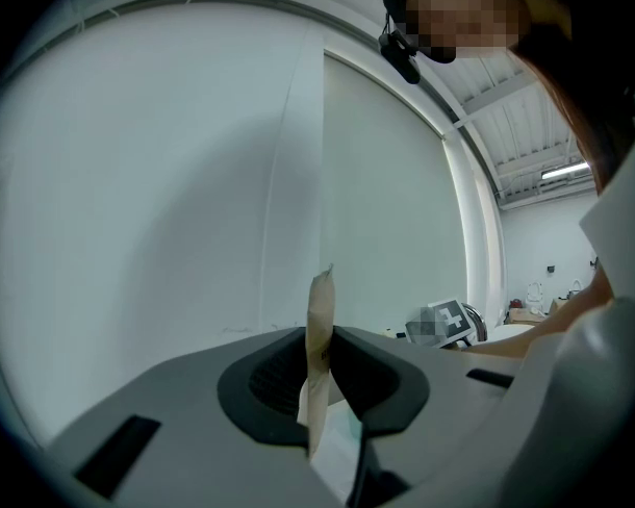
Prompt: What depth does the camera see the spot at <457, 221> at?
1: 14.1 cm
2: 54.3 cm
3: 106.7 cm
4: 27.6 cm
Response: 3

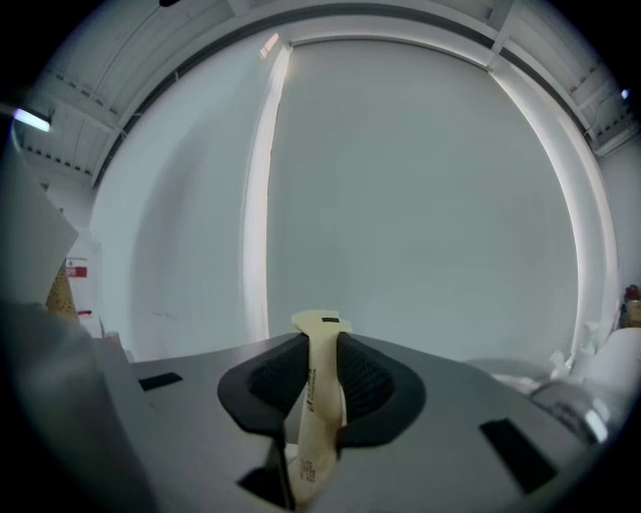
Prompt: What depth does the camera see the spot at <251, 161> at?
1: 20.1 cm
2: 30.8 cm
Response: 2

